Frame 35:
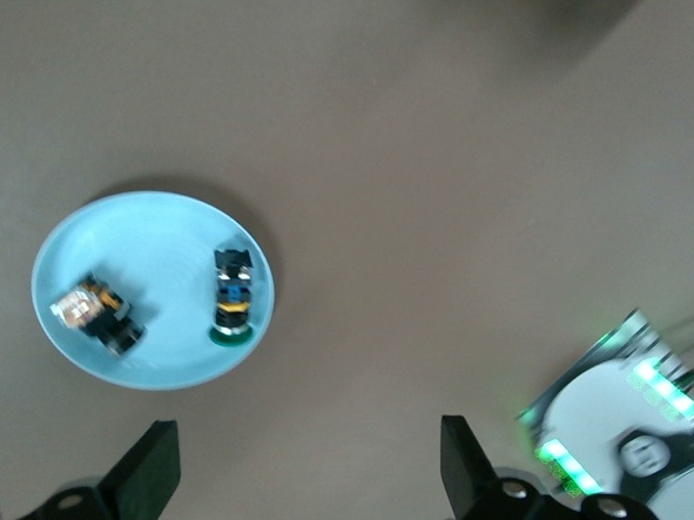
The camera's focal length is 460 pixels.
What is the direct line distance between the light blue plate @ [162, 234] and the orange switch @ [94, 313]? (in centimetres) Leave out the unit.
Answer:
8.0
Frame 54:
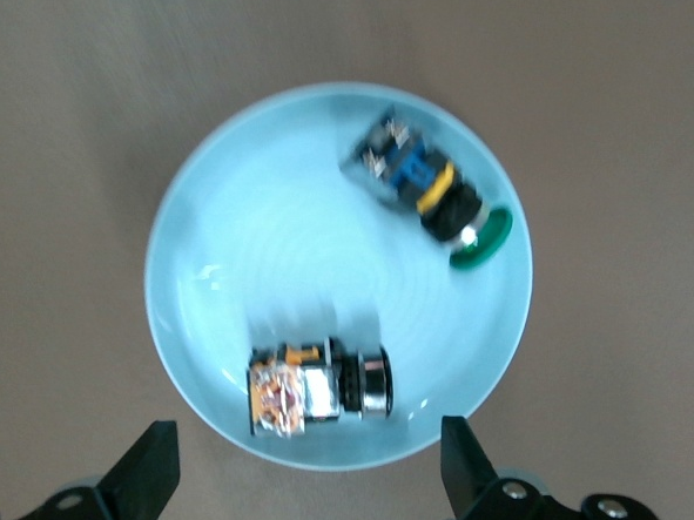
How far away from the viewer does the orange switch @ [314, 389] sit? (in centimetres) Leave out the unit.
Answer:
20.9
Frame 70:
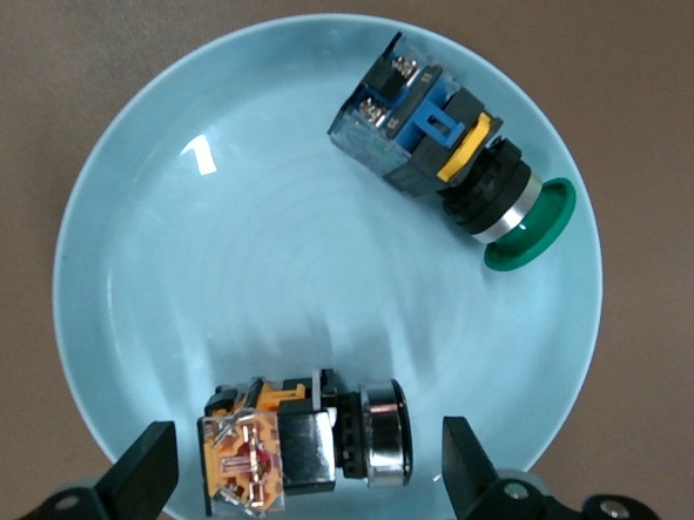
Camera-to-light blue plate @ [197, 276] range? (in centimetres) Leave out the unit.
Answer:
16.1
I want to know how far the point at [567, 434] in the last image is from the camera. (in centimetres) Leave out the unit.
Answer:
19.0
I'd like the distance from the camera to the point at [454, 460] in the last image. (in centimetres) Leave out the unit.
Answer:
13.5
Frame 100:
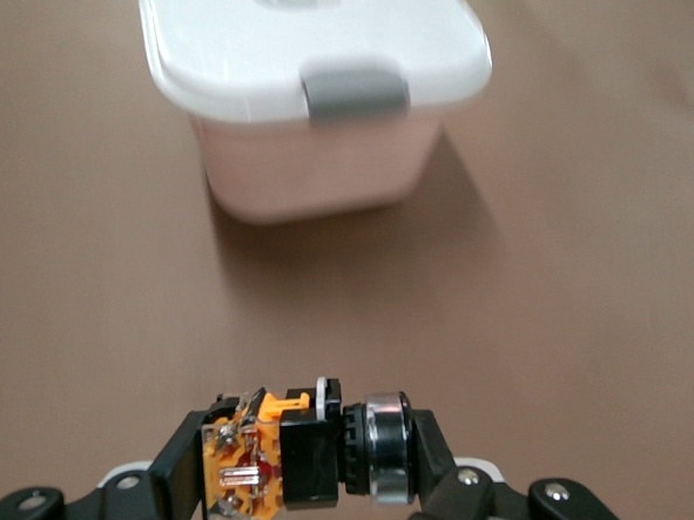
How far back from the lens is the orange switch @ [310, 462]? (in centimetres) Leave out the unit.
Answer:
13.7
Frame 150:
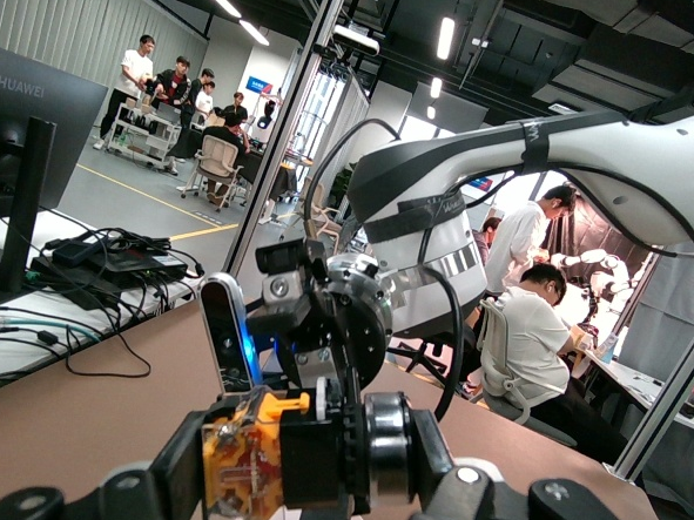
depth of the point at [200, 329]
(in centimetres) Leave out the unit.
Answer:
103.1
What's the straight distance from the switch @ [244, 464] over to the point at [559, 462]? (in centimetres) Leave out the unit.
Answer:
121.3
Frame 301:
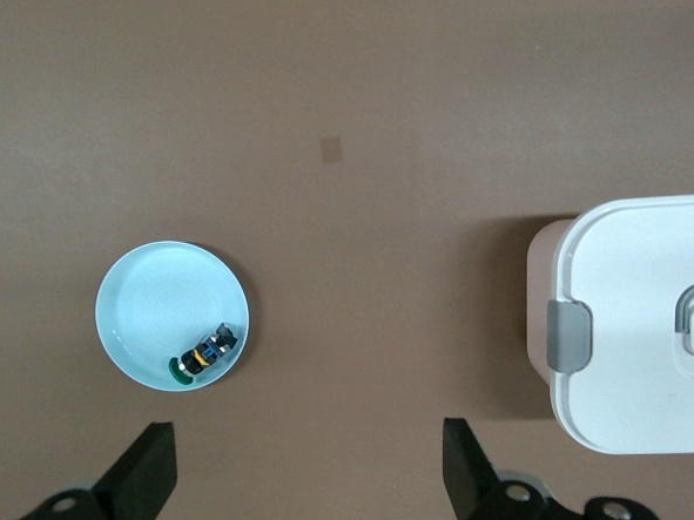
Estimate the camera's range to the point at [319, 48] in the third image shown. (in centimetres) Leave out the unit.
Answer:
15.1
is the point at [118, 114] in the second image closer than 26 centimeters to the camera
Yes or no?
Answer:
yes
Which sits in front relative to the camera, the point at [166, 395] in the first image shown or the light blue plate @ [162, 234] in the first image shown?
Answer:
light blue plate @ [162, 234] in the first image shown
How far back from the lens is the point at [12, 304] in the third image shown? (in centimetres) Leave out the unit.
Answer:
15.6
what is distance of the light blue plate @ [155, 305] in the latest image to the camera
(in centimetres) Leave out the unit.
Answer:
55.6
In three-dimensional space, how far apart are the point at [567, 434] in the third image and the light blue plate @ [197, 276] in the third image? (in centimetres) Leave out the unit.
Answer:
16.2
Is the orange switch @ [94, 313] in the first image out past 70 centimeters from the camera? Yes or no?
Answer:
no
